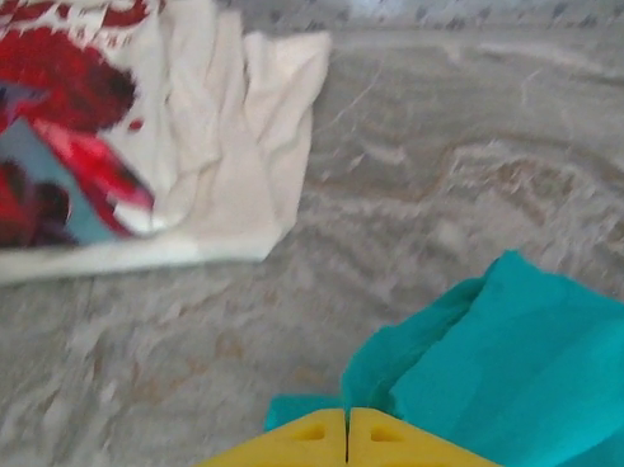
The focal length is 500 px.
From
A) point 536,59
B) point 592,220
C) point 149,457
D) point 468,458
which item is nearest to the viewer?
point 468,458

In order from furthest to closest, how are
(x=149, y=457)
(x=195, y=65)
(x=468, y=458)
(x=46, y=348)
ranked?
1. (x=195, y=65)
2. (x=46, y=348)
3. (x=149, y=457)
4. (x=468, y=458)

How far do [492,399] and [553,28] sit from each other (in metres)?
0.31

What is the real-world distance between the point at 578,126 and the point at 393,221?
0.16 metres

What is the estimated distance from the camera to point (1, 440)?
234mm

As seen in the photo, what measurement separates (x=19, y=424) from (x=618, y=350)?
29.5cm

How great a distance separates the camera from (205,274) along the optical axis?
0.28 metres

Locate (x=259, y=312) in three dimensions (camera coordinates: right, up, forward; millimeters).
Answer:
(-28, -42, 267)

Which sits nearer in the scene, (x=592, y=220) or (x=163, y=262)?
(x=163, y=262)

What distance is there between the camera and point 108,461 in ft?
0.75

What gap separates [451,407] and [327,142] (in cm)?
18.1

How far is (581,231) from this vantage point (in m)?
0.29

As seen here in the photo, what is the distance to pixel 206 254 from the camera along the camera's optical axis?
26.9 cm

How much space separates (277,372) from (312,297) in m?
0.04

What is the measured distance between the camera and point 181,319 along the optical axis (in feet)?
0.87

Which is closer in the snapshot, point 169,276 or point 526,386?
point 526,386

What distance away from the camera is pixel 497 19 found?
39.4cm

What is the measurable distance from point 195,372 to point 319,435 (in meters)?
0.18

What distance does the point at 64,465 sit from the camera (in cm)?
22.9

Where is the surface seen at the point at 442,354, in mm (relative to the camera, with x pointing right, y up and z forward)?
(62, -58, 233)

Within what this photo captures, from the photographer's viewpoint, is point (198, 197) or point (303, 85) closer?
point (198, 197)

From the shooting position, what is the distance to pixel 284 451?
73 millimetres

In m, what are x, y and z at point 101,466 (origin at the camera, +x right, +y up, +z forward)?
(-0.097, -0.107, 0.228)
